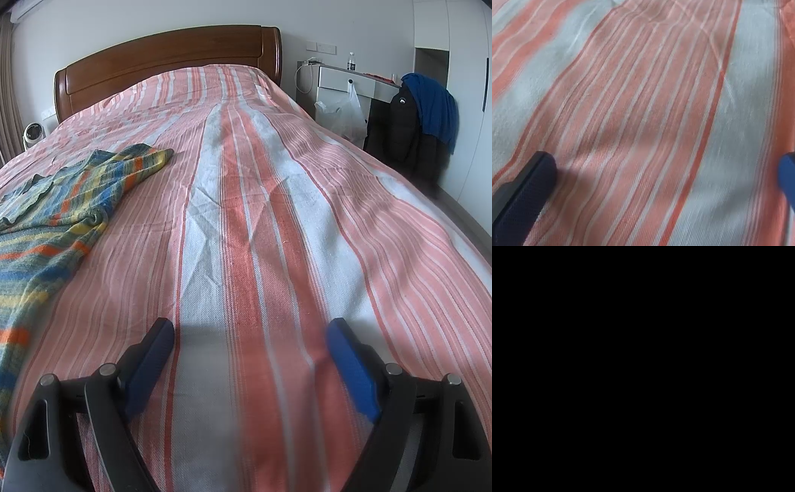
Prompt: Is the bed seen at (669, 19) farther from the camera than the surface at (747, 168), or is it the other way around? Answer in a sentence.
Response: The bed seen at (669, 19) is the more distant one.

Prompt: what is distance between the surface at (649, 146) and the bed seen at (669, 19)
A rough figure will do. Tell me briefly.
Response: Around 0.09 m, point to point.

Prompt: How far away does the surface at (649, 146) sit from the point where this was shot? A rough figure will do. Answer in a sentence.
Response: That's 0.10 m.

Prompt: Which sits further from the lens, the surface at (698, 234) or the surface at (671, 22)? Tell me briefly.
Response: Probably the surface at (671, 22).

